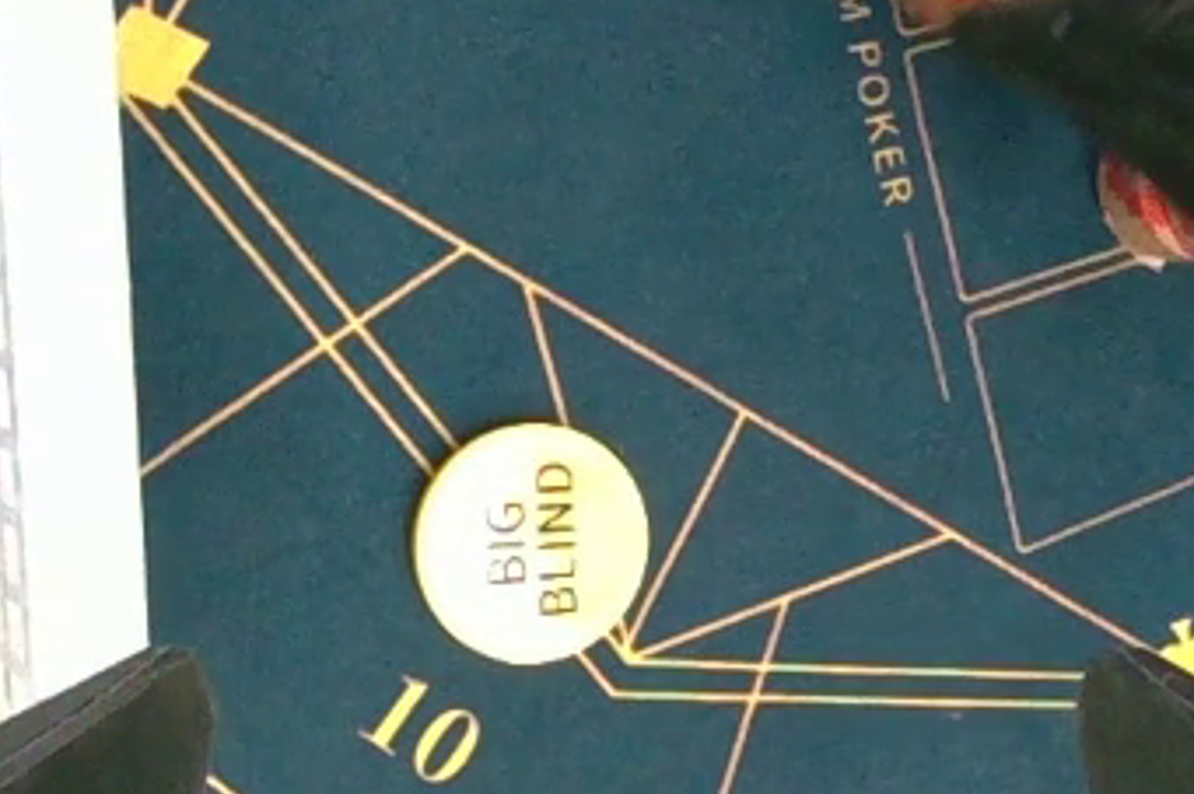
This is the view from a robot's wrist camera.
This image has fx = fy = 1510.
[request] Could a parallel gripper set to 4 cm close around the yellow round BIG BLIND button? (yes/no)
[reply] No
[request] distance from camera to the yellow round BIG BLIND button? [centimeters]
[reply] 31.5 cm
